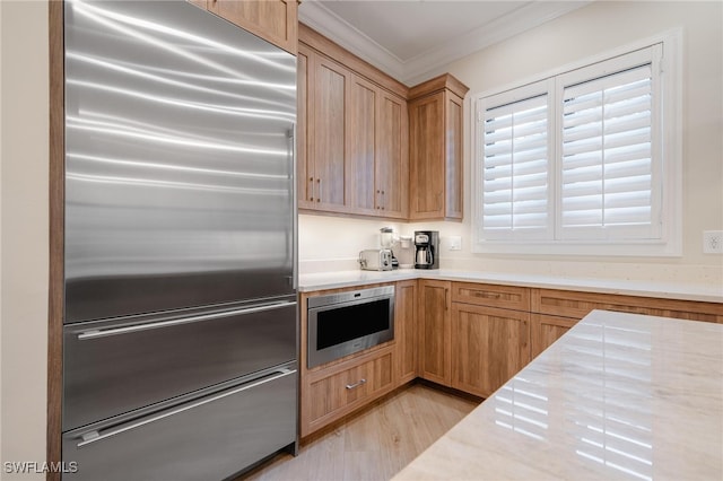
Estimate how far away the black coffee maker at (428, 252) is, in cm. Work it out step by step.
Edges: (426, 230), (426, 269)
True size ≈ 36.1 cm
Size in pixels = 269 - 230 = 39 px
Focal length ≈ 330 px
Distance = focal length × true size / size in pixels = 330 × 36.1 / 39 = 305.5 cm
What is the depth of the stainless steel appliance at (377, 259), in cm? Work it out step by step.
Edges: (358, 259), (392, 259)
True size ≈ 29.5 cm
Size in pixels = 392 - 358 = 34 px
Distance = focal length × true size / size in pixels = 330 × 29.5 / 34 = 286.3 cm
